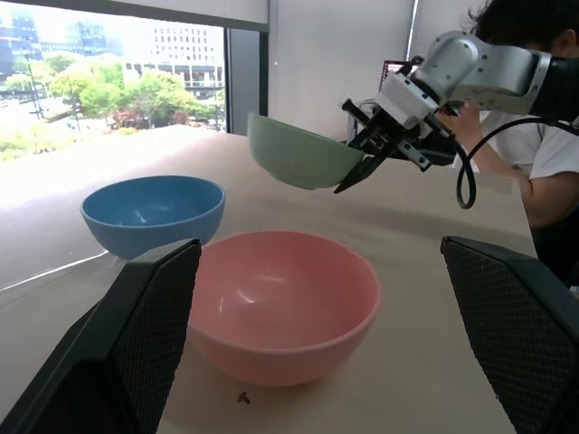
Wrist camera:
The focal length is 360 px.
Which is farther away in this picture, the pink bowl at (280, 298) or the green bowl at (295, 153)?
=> the green bowl
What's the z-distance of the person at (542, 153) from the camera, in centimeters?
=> 80.8 centimeters
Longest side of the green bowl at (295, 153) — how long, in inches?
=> 4.5 inches
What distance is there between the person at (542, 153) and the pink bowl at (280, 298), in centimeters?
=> 80.5 centimeters
